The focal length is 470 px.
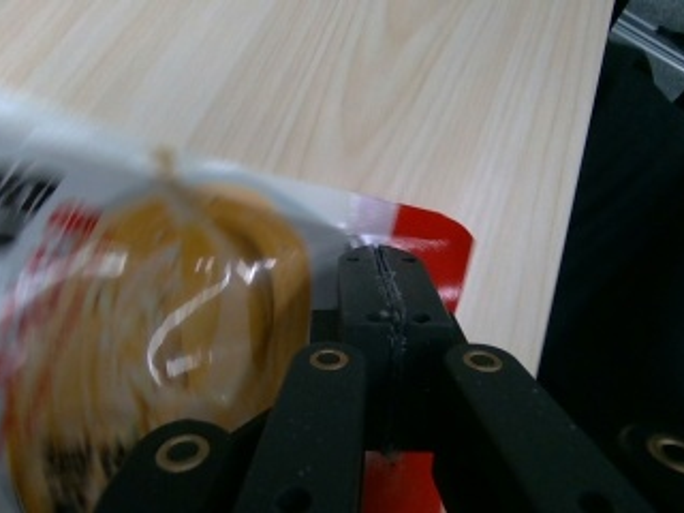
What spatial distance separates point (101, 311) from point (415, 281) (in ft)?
0.190

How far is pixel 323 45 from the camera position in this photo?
0.136 m

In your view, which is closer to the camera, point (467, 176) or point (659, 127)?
point (467, 176)

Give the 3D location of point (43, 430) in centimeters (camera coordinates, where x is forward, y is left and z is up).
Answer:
(7.4, 4.8, -2.8)

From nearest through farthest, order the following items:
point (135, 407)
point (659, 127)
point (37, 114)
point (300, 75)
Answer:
point (135, 407) < point (37, 114) < point (300, 75) < point (659, 127)

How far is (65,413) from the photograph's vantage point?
2.81 inches

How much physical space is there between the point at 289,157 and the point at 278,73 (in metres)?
0.026

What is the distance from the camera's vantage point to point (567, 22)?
163mm

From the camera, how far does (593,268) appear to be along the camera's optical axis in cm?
22.3

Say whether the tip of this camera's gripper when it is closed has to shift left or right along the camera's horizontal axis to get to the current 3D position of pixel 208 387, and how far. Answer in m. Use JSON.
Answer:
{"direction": "left", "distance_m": 0.030}

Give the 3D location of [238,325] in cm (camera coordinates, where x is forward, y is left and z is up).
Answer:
(8.2, 1.8, -1.2)

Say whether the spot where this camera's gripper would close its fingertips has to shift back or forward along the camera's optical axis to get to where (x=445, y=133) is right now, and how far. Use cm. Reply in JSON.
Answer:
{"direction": "forward", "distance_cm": 2.3}

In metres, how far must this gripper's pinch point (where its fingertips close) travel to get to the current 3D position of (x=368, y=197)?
0.025

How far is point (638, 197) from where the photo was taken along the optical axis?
0.231 metres

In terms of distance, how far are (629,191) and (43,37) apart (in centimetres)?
25.0

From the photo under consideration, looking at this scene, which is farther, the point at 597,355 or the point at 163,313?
the point at 597,355

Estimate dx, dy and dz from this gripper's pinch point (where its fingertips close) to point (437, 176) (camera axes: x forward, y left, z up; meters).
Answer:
(0.018, -0.019, 0.030)

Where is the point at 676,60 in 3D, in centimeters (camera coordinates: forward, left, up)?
(108.6, -78.1, 45.7)

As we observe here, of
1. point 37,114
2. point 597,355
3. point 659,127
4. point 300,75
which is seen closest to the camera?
point 37,114

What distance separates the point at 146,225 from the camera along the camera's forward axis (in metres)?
0.087

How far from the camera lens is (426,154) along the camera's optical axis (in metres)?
0.133

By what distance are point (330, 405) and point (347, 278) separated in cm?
2.9

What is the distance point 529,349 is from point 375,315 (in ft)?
0.218

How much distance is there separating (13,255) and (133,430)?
0.153 feet

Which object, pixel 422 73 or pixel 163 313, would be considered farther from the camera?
pixel 422 73

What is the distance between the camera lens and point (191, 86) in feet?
0.401

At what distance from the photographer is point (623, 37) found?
42.31 inches
